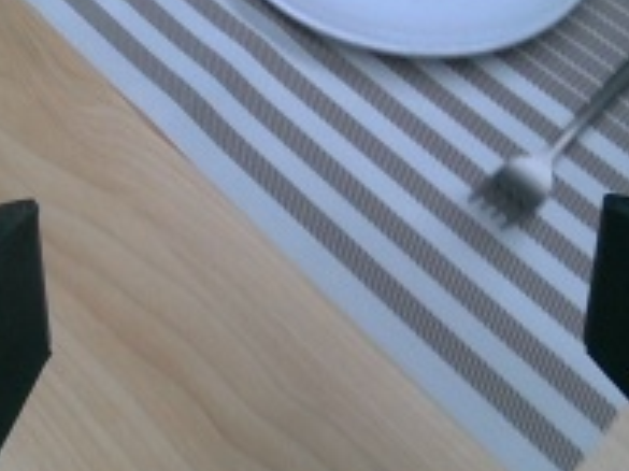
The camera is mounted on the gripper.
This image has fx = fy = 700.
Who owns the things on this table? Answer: I can't tell from the photo.
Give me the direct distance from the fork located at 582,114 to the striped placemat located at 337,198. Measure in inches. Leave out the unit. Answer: 4.9
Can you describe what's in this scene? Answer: A striped grey and white placemat lies on a light wooden surface. A metal fork rests on the mat, and the edge of a white plate shows at the top. Two dark gripper fingers come in from the left and right sides.
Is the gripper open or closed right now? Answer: The gripper is open, with its two fingers far apart.
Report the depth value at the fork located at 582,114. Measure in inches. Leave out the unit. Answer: 13.1
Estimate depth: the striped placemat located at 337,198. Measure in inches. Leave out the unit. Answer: 12.0
